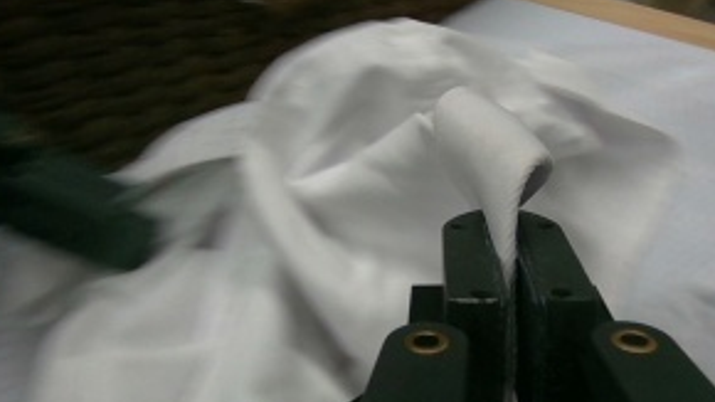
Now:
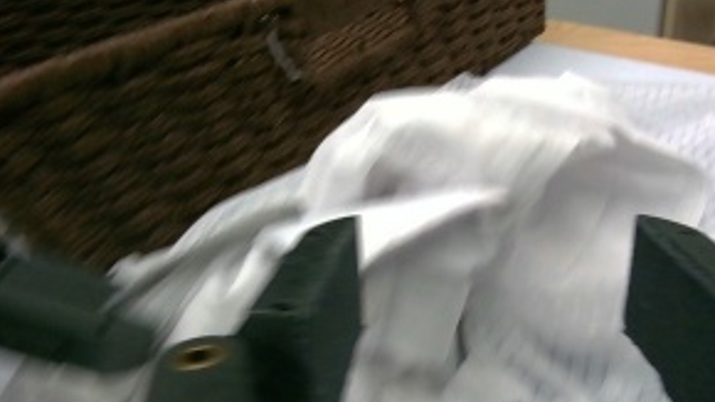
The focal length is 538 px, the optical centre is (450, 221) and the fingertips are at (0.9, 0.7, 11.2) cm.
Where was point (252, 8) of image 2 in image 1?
out of view
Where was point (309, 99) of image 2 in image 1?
[265, 27]
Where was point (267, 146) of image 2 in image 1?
[221, 71]
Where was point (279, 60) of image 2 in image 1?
out of view
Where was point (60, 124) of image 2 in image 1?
[5, 24]
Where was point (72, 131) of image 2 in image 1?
[19, 33]
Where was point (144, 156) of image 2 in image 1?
[94, 67]
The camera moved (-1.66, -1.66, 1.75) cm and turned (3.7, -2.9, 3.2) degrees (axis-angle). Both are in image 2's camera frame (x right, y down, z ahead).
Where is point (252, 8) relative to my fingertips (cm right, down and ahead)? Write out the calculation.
Match in image 1: out of view, so can't triangulate
Depth: about 24.0 cm
Right of the camera = (x - centre x) * depth / focal length = (252 - 450) * 24.0 / 538 = -8.8 cm
Down from the camera = (y - centre y) * depth / focal length = (8 - 221) * 24.0 / 538 = -9.5 cm
From the fingertips = (right, down, depth) - fingertips = (-8.8, -9.5, 24.0) - (0.9, 0.7, 11.2) = (-9.7, -10.2, 12.8) cm
Between the fingers? no
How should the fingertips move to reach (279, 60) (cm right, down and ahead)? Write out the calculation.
Match in image 1: out of view, so can't triangulate
Depth: about 26.2 cm
Right of the camera = (x - centre x) * depth / focal length = (279 - 450) * 26.2 / 538 = -8.3 cm
Down from the camera = (y - centre y) * depth / focal length = (60 - 221) * 26.2 / 538 = -7.8 cm
From the fingertips = (right, down, depth) - fingertips = (-8.3, -7.8, 26.2) - (0.9, 0.7, 11.2) = (-9.2, -8.5, 15.0) cm
Between the fingers? no
